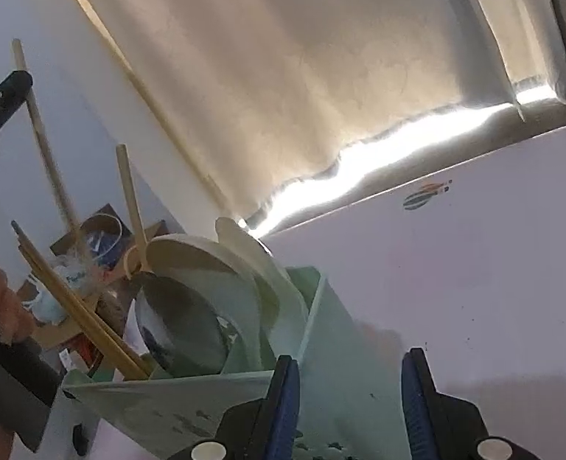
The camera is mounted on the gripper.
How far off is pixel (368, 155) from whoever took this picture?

It's 1.692m away.

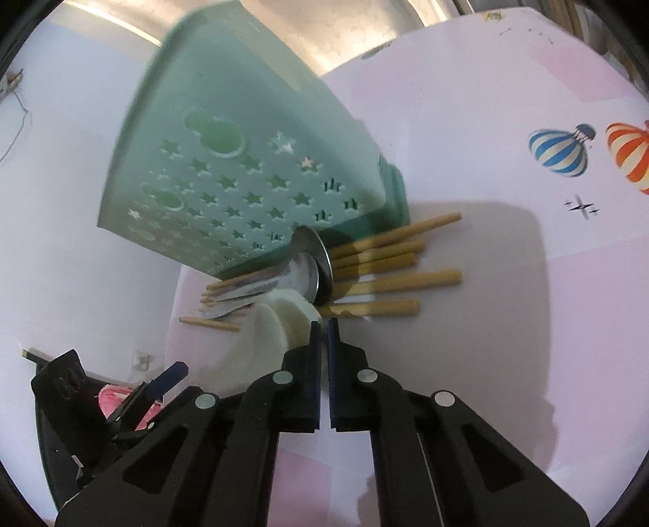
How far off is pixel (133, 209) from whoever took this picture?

It's 0.113m away.

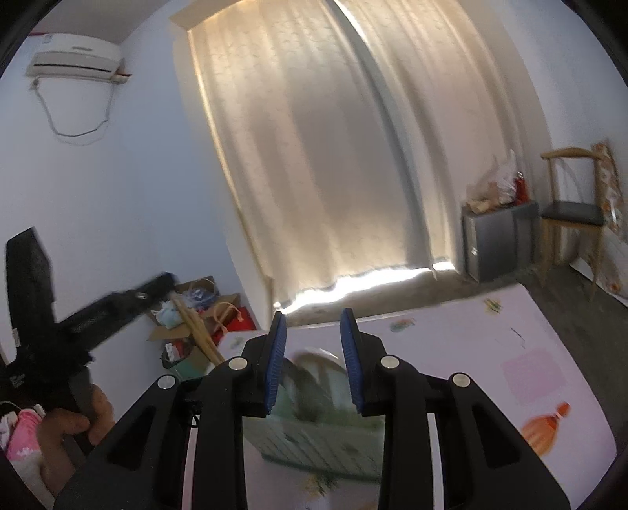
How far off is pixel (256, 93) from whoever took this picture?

It's 1.320m away.

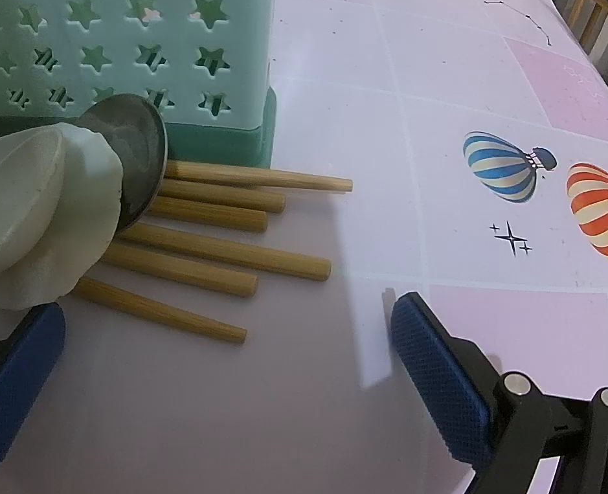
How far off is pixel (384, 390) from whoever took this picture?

It's 0.104m away.

